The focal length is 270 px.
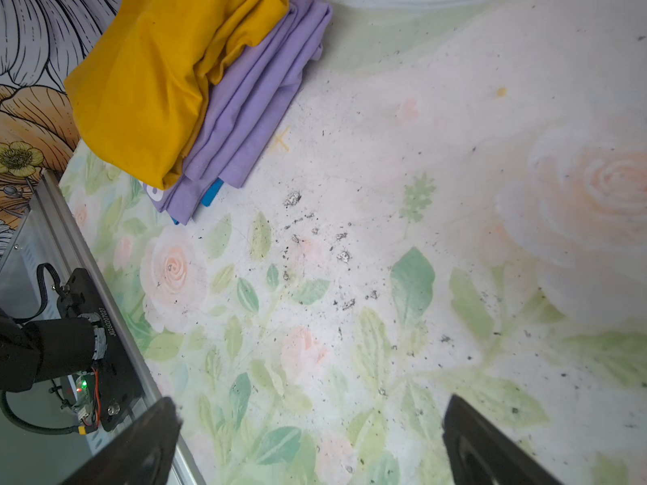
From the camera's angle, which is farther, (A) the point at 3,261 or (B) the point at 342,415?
(A) the point at 3,261

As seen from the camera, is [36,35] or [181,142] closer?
[181,142]

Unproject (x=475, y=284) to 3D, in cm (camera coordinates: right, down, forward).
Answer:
(10.1, 2.7, 18.5)

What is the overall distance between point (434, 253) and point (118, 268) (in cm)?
36.8

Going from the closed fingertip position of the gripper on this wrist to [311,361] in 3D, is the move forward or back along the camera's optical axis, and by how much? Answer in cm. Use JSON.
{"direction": "forward", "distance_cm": 12.9}

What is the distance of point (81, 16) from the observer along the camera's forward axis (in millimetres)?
377

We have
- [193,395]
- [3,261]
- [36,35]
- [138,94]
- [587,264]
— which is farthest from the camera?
[3,261]

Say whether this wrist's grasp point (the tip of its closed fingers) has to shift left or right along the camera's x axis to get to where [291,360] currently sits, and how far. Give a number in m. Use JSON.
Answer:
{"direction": "left", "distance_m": 0.022}

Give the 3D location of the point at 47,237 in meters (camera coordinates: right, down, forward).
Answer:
(-0.440, -0.008, 0.412)

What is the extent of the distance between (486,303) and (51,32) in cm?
59.5

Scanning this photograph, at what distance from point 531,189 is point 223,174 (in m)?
0.25

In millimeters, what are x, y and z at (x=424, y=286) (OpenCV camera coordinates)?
(72, 30, 197)

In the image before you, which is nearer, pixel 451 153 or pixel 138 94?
pixel 451 153

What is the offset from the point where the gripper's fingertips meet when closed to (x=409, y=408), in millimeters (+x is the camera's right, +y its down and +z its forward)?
(65, 55, 98)

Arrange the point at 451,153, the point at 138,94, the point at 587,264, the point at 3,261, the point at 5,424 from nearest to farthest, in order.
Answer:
the point at 587,264 → the point at 451,153 → the point at 138,94 → the point at 5,424 → the point at 3,261

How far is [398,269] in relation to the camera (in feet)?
0.67

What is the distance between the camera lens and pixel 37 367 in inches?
9.92

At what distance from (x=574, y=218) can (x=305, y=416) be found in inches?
8.90

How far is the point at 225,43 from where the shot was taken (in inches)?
8.77

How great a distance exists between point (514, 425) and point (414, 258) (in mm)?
112

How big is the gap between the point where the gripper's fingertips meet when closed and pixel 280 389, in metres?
0.15

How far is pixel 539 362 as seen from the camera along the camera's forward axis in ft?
0.55

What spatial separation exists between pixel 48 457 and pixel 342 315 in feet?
1.54

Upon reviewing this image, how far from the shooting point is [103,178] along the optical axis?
371mm

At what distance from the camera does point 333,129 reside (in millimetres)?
242

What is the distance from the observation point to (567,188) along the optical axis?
17.5 cm

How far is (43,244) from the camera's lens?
0.41m
